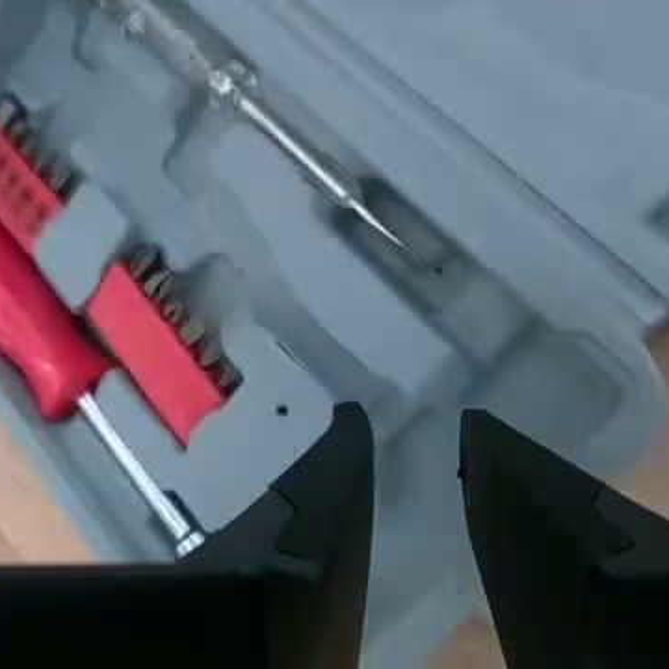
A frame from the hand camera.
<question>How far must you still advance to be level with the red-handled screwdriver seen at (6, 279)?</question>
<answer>2.7 inches</answer>
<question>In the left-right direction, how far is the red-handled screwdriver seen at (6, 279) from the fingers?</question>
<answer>4.4 inches left</answer>
